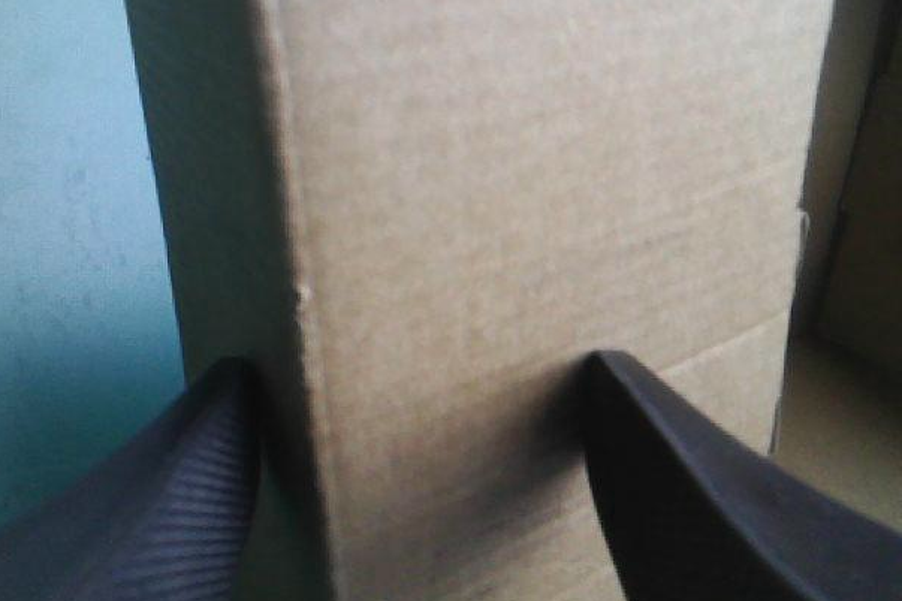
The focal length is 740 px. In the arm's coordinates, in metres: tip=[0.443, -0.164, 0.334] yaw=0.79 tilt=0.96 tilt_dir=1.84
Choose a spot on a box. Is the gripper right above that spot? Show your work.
Box: pixel (477, 138)
Where the gripper would land: (427, 408)
Gap right in the image ~ -0.016 m, after correcting for the viewing angle (in raw pixels, the point is right of the landing spot)
Gap up in the image ~ 0.028 m
Image right, in the arm's axes = (cos(yaw), sin(yaw)) = (cos(0.79), sin(0.79)) = (0.704, 0.710)
Image up, in the arm's axes = (-sin(yaw), cos(yaw)) = (-0.710, 0.704)
Move = gap right * image right + gap up * image up = -0.016 * (0.704, 0.710) + 0.028 * (-0.710, 0.704) = (-0.031, 0.008) m
Target = tip + move = (0.443, -0.164) + (-0.031, 0.008) = (0.412, -0.156) m
Distance to move = sqrt((-0.031)**2 + 0.008**2) = 0.032 m
Lined up (within 0.02 m)? 0.032 >= 0.02, so no
